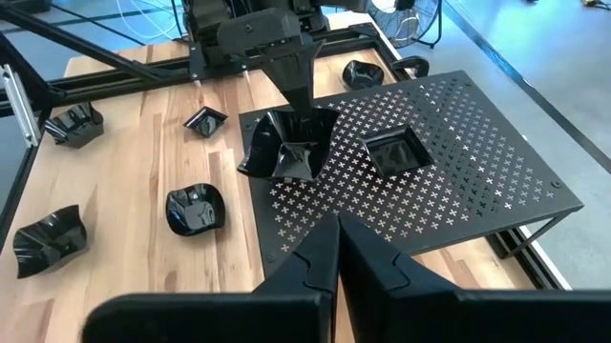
> Camera-to-glossy black dish at (50, 239) range?
It's roughly 44.6 centimeters from the lens.
> Compared to 4 centimeters, is the small black square plate at (397, 151) wider?
yep
> Give the depth of the small black square plate at (397, 151) relative to the camera.
Depth: 35.5 centimeters.
